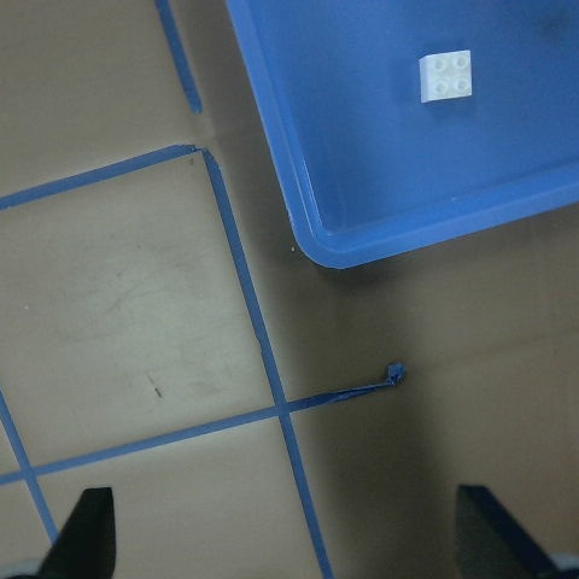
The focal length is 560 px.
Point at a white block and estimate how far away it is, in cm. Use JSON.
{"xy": [446, 71], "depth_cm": 41.3}
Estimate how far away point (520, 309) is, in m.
0.475
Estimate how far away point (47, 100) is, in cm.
43.8
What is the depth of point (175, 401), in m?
0.498
